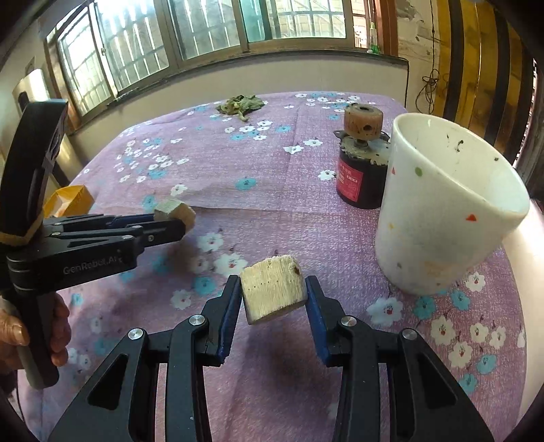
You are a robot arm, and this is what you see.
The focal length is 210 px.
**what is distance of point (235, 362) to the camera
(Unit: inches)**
4.6 inches

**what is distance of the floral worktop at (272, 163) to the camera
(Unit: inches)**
10.1 inches

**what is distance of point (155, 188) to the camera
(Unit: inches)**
10.4 inches

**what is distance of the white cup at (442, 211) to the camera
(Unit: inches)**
2.7 inches

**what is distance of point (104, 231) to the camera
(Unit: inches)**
4.0 inches

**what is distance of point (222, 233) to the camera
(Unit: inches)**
7.6 inches

